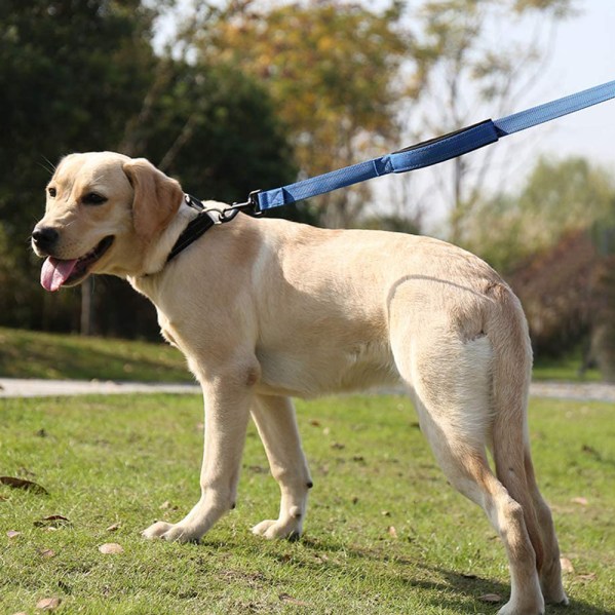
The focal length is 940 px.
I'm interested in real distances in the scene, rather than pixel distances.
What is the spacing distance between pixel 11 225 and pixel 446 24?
19.8 m

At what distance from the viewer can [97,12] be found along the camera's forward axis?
15395 millimetres

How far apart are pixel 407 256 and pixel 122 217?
1.43m

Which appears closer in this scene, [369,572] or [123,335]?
[369,572]

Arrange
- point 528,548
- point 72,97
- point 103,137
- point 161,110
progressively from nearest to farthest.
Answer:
point 528,548
point 72,97
point 103,137
point 161,110

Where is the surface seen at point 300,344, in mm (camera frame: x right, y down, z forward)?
(-35, 182, 4617)

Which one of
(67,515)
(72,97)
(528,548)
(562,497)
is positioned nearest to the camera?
(528,548)

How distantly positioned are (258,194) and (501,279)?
4.70 ft

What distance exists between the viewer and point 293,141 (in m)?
31.1

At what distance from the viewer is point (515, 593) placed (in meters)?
4.00

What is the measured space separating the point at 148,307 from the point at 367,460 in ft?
49.8

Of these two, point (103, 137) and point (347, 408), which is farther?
point (103, 137)

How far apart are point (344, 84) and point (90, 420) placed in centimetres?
2282

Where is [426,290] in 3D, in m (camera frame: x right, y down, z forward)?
(0.54, -0.08, 4.21)

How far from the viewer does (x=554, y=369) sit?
26730mm

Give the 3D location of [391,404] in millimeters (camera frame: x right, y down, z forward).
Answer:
(1081, 1239, 12014)

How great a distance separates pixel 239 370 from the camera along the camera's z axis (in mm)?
4594

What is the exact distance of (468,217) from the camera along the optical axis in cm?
3042

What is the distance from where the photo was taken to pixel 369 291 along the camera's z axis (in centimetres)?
442

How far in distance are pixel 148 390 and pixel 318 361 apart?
302 inches

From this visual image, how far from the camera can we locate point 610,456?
32.0ft

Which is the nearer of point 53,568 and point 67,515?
point 53,568

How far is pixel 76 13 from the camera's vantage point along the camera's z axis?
49.9 ft
